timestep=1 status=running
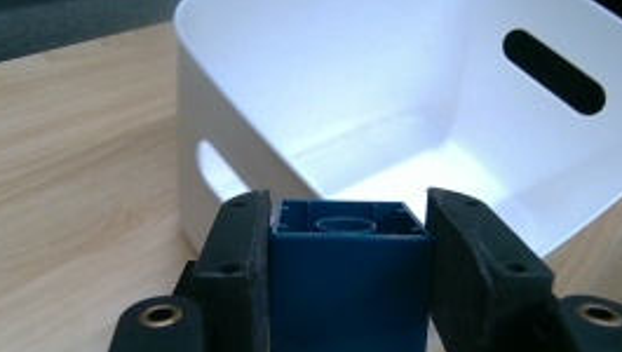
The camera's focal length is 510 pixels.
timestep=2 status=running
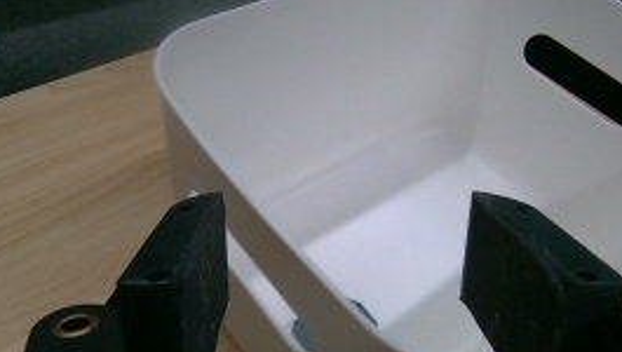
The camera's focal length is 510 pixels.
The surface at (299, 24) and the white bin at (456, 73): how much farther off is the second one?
4.6 inches
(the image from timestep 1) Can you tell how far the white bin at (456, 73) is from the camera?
16.0 inches
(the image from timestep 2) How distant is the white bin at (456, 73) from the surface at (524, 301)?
12.6 inches
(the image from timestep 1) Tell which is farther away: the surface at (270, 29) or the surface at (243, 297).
the surface at (270, 29)
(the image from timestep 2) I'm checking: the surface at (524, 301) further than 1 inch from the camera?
yes
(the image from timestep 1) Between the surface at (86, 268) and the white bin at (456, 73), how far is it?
11.9 inches
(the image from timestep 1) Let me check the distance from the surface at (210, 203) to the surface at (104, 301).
3.6 inches
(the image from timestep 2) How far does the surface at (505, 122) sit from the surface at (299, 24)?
7.5 inches
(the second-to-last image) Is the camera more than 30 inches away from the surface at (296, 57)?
no
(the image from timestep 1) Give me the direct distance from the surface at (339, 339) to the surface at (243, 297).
1.3 inches
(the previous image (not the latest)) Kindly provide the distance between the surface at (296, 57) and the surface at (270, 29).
1.3 inches
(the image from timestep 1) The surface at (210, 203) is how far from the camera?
9.7 inches
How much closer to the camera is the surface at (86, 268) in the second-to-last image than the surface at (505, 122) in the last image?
3.4 inches
